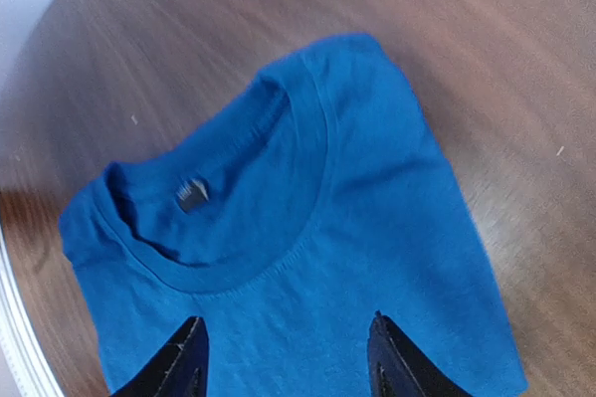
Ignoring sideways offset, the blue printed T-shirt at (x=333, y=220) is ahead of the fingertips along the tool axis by 7.5 centimeters.
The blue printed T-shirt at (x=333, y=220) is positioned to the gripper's right.
